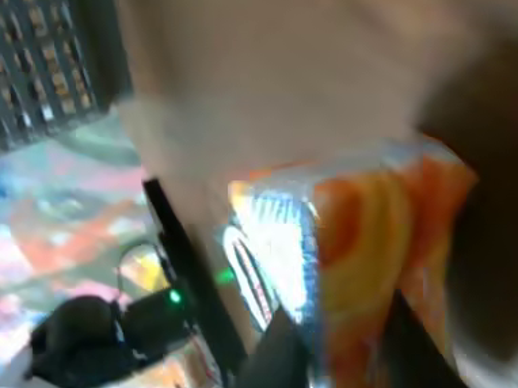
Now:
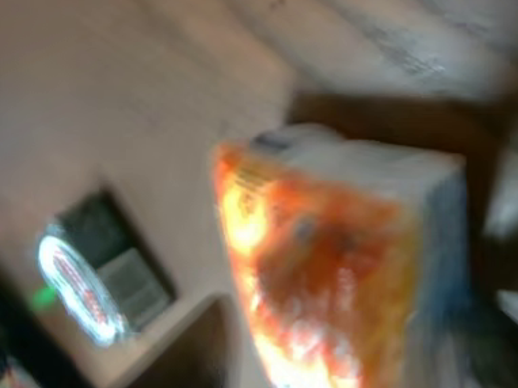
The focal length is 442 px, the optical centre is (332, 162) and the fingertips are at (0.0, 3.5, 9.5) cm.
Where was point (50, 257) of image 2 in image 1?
[232, 245]
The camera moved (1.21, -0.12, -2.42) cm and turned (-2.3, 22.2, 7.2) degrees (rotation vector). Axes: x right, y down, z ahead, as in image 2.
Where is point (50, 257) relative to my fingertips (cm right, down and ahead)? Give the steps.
In image 1: (232, 245)
Lens distortion: small, but the shift is too small to rely on once the turn is undone
Estimated depth ≈ 21.4 cm
Right of the camera ≈ -13.8 cm
Down from the camera ≈ 4.7 cm
From the fingertips = (right, down, depth) - fingertips = (-13.8, 4.7, 21.4) - (0.0, 3.5, 9.5) = (-13.8, 1.2, 11.9) cm
Would the fingertips close on that exact spot? no
